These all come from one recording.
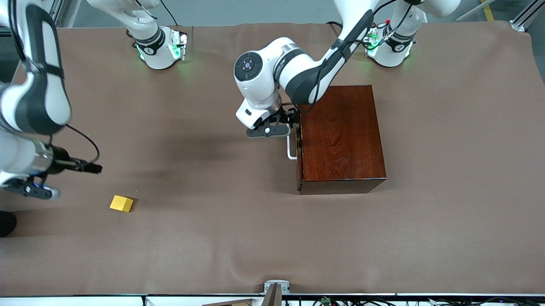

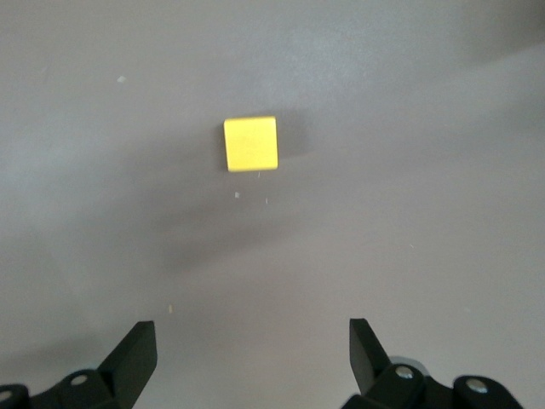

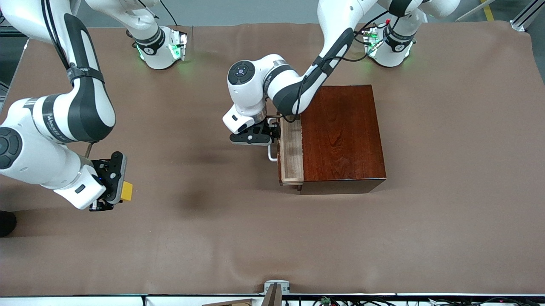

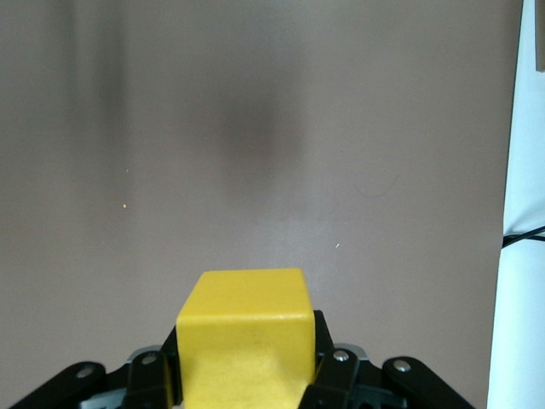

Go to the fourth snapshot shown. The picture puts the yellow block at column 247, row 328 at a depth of thirteen centimetres.
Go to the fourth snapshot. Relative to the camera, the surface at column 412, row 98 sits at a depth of forty centimetres.
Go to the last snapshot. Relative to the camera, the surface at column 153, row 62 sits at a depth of thirty-nine centimetres.
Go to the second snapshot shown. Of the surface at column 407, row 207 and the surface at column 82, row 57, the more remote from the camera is the surface at column 407, row 207.
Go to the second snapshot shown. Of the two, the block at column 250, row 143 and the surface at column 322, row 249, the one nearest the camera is the block at column 250, row 143.
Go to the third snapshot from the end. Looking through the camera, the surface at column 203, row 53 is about thirty-four centimetres away.
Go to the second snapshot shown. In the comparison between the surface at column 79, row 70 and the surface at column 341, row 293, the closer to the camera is the surface at column 79, row 70.
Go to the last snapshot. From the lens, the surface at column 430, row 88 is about forty centimetres away.
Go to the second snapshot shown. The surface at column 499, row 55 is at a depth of thirty-five centimetres.
